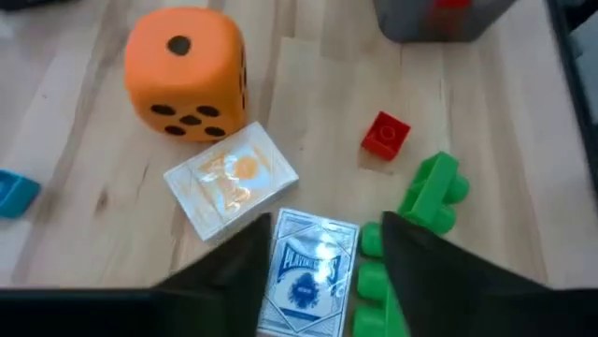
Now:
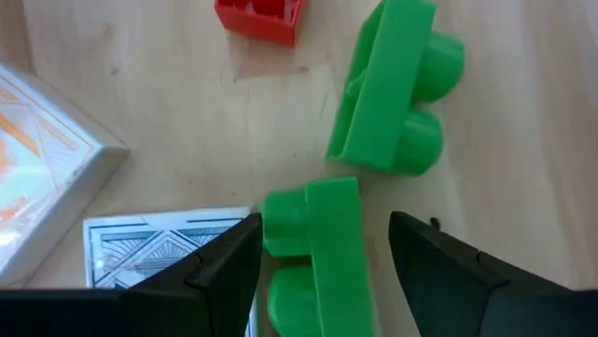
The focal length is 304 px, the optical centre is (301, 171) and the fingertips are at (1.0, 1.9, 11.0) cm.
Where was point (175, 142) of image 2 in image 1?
[322, 187]
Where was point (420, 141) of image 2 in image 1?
[445, 218]
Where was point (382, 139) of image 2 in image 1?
[429, 210]
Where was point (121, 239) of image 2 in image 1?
[295, 221]
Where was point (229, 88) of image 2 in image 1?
[353, 171]
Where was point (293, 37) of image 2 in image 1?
[392, 158]
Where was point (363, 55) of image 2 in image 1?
[423, 175]
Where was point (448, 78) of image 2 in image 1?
[461, 194]
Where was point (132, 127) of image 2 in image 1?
[303, 175]
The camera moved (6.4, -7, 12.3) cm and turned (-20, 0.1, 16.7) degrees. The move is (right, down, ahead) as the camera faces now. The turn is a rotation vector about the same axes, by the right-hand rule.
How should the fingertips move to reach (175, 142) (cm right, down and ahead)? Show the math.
In image 1: (322, 187)
Lens distortion: small
Without the rotation = (322, 187) rotated by (20, -0.1, -16.7) degrees = (310, 73)
Parallax in x = 310 - 175 = 135 px
Pixels from centre = 310 - 301 = 9 px
Depth = (focal length × move right - pixels from centre × move ahead) / parallax = (304 × 6.4 - 9 × 12.3) / 135 = (1945.6 - 110.7) / 135 = 1834.9 / 135 = 13.6 cm
Right of the camera = (x - centre x) × depth / focal length = (175 - 301) × 13.6 / 304 = -5.6 cm
Down from the camera = (y - centre y) × depth / focal length = (142 - 171) × 13.6 / 304 = -1.3 cm
Offset = (right, down, depth) - fingertips = (-5.6, -1.3, 13.6) - (1.0, 1.9, 11.0) = (-6.6, -3.2, 2.6) cm
Between the fingers? no
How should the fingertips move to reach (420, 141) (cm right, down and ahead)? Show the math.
In image 1: (445, 218)
Lens distortion: small
Without the rotation = (445, 218) rotated by (20, -0.1, -16.7) degrees = (441, 67)
Parallax in y = 67 - 141 = -74 px
Pixels from centre = 67 - 171 = -104 px
Depth = (focal length × move down - pixels from centre × move ahead) / parallax = (304 × (-7) - (-104) × 12.3) / (-74) = (-2128 - (-1279.2)) / (-74) = -848.8 / (-74) = 11.5 cm
Right of the camera = (x - centre x) × depth / focal length = (420 - 301) × 11.5 / 304 = 4.5 cm
Down from the camera = (y - centre y) × depth / focal length = (141 - 171) × 11.5 / 304 = -1.1 cm
Offset = (right, down, depth) - fingertips = (4.5, -1.1, 11.5) - (1.0, 1.9, 11.0) = (3.5, -3.0, 0.5) cm
Between the fingers? no
